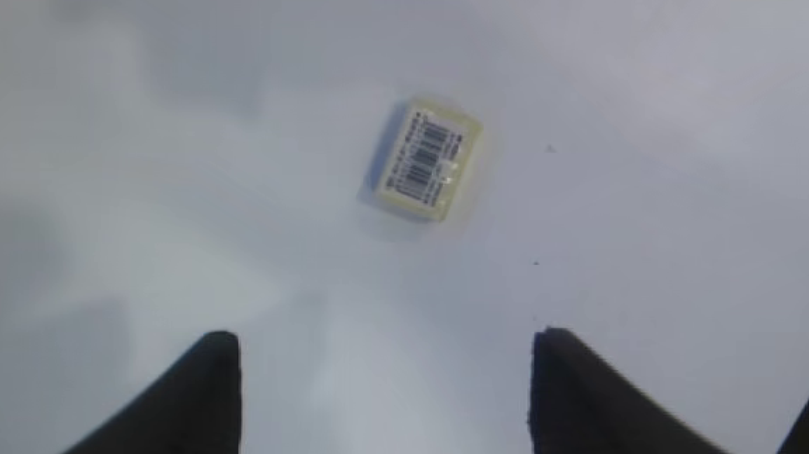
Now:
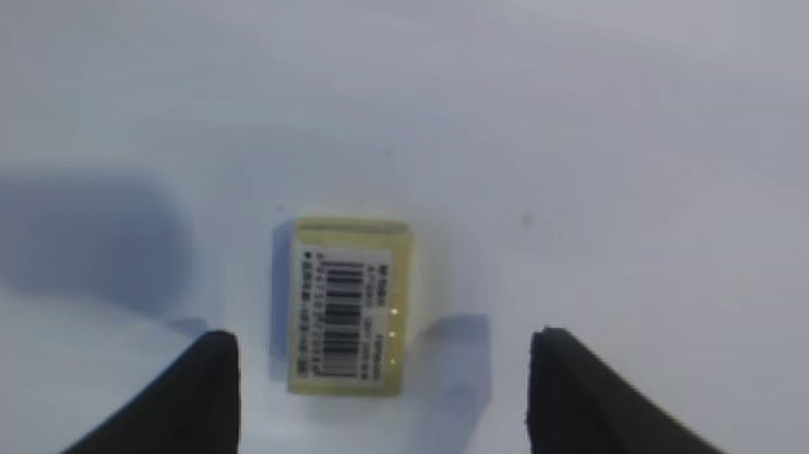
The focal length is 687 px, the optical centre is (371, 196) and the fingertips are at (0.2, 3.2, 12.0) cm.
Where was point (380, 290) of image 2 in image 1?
[453, 150]
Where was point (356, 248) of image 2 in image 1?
[448, 120]
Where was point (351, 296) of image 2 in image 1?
[435, 148]
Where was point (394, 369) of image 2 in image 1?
[445, 203]
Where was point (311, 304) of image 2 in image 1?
[409, 145]
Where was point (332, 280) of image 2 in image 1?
[427, 134]
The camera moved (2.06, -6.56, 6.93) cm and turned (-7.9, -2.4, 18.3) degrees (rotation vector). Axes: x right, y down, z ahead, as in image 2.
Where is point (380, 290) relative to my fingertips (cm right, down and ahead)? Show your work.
In image 1: (453, 150)
Lens distortion: small
Without the rotation = (453, 150) rotated by (7.9, 2.4, -18.3) degrees = (450, 25)
Shift in y = 25 − 290 = -265 px
Pixels from centre = 25 − 196 = -171 px
Depth = (focal length × move down − pixels from centre × move ahead) ÷ shift = (687 × (-6.56) − (-171) × 6.93) ÷ (-265) = (-4506.72 − (-1185.03)) ÷ (-265) = -3321.69 ÷ (-265) = 12.5 cm
Right of the camera = (x − centre x) × depth ÷ focal length = (380 − 371) × 12.5 ÷ 687 = 0.2 cm
Down from the camera = (y − centre y) × depth ÷ focal length = (290 − 196) × 12.5 ÷ 687 = 1.7 cm
From the fingertips = (right, down, depth) − fingertips = (0.2, 1.7, 12.5) − (0.2, 3.2, 12.0) = (0.0, -1.5, 0.5) cm
Between the fingers? maybe
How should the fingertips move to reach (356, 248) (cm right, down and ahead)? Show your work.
In image 1: (448, 120)
Lens distortion: small
Without the rotation = (448, 120) rotated by (7.9, 2.4, -18.3) degrees = (435, -3)
Shift in y = -3 − 248 = -251 px
Pixels from centre = -3 − 196 = -199 px
Depth = (focal length × move down − pixels from centre × move ahead) ÷ shift = (687 × (-6.56) − (-199) × 6.93) ÷ (-251) = (-4506.72 − (-1379.07)) ÷ (-251) = -3127.65 ÷ (-251) = 12.5 cm
Right of the camera = (x − centre x) × depth ÷ focal length = (356 − 371) × 12.5 ÷ 687 = -0.3 cm
Down from the camera = (y − centre y) × depth ÷ focal length = (248 − 196) × 12.5 ÷ 687 = 0.9 cm
From the fingertips = (right, down, depth) − fingertips = (-0.3, 0.9, 12.5) − (0.2, 3.2, 12.0) = (-0.5, -2.3, 0.5) cm
Between the fingers? no
